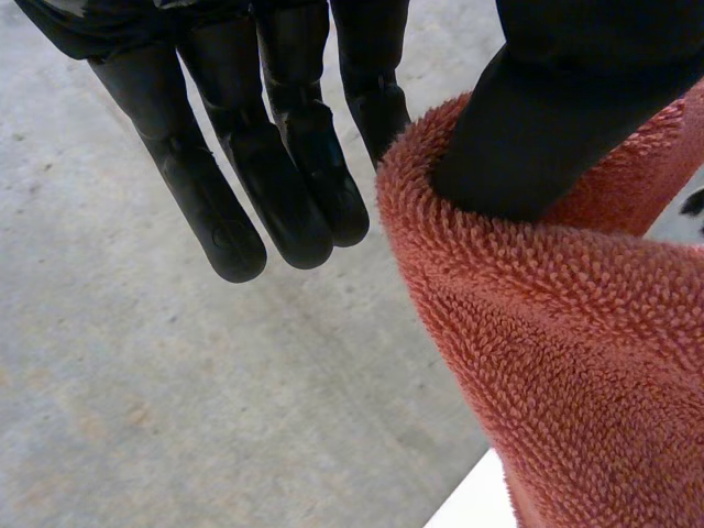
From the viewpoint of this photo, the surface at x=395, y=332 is 29 inches away.
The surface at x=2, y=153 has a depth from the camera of 25 inches.
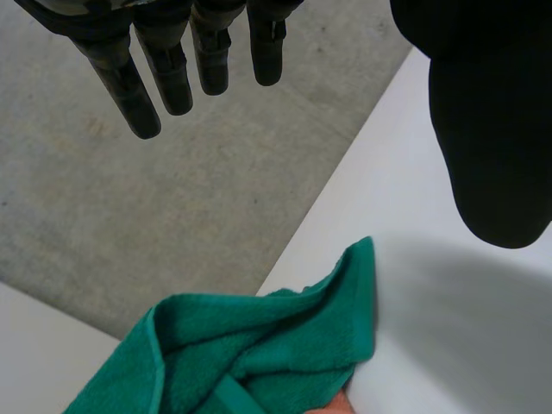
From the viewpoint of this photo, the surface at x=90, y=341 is 23 inches away.
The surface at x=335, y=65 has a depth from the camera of 26 inches.
